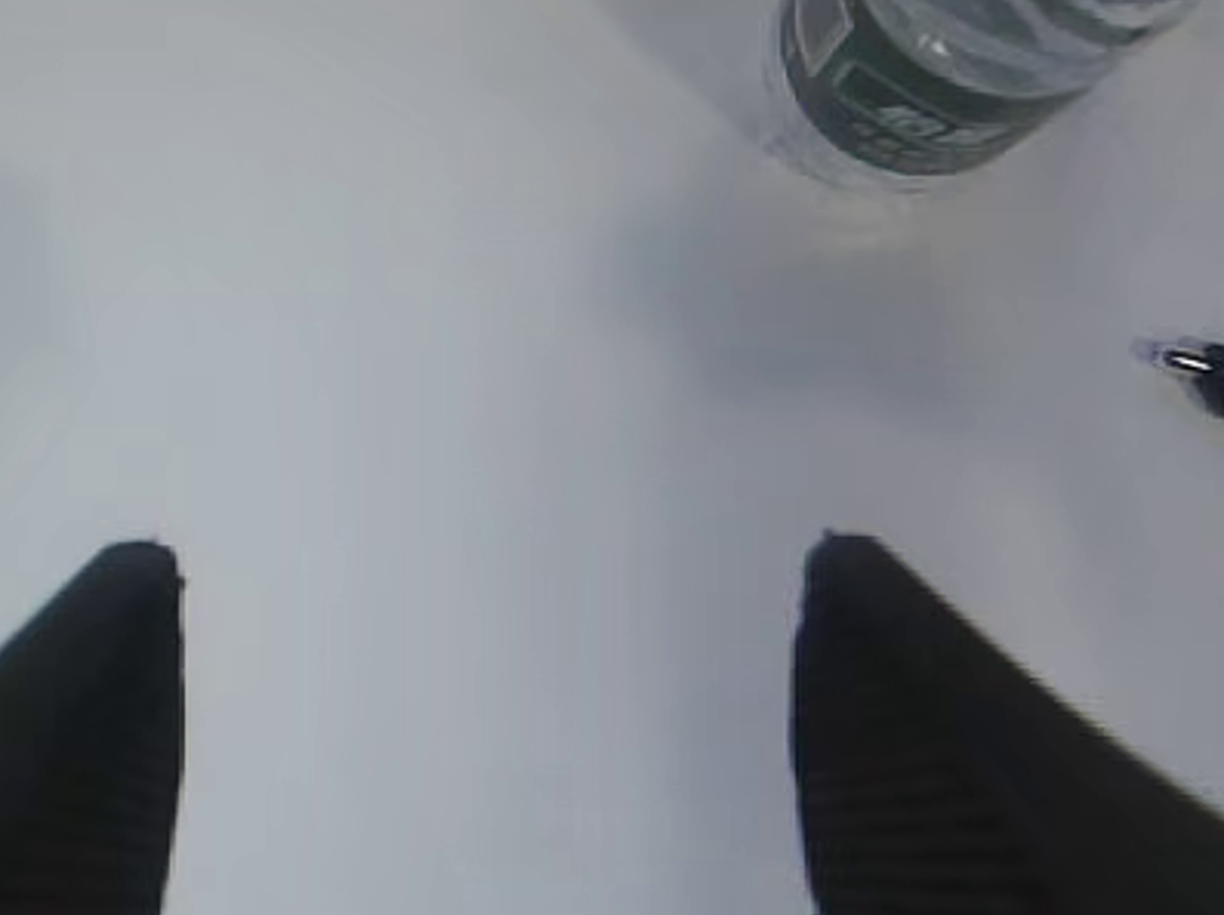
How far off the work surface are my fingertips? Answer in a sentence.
The tool tip's height over the work surface is 21.4 cm.
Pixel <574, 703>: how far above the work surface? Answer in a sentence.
Measured up from the work surface, pixel <574, 703> is at 0.0 cm.
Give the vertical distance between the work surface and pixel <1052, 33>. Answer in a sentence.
Measured up from the work surface, pixel <1052, 33> is at 10.4 cm.
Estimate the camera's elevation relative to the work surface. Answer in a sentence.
The camera is 33.8 cm above the work surface.
